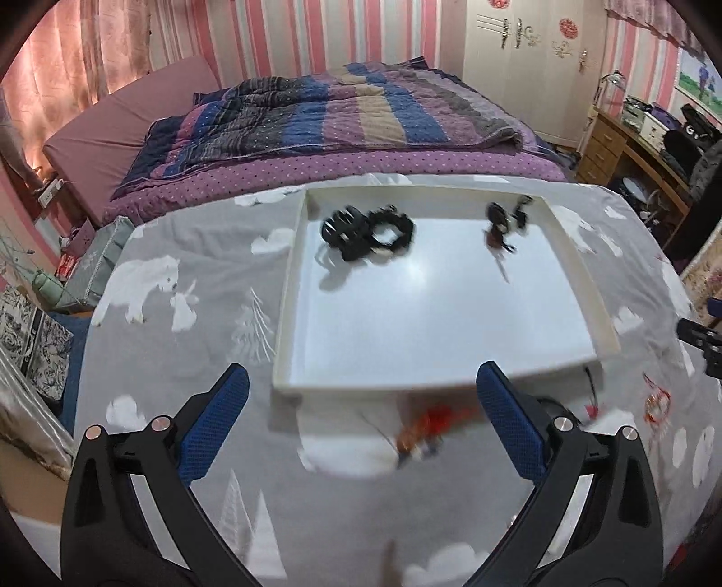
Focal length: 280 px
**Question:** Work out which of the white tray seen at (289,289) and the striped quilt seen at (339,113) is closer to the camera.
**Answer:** Comparing the white tray seen at (289,289) and the striped quilt seen at (339,113), the smaller distance from the camera belongs to the white tray.

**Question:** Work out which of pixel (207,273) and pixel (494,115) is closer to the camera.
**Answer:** Comparing pixel (207,273) and pixel (494,115), the smaller distance from the camera belongs to pixel (207,273).

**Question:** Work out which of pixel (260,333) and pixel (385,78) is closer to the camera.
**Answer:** Comparing pixel (260,333) and pixel (385,78), the smaller distance from the camera belongs to pixel (260,333).

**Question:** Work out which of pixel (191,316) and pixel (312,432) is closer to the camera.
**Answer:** Comparing pixel (191,316) and pixel (312,432), the smaller distance from the camera belongs to pixel (312,432).

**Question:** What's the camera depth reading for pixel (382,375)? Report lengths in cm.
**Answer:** The distance from the camera to pixel (382,375) is 22.2 centimetres.

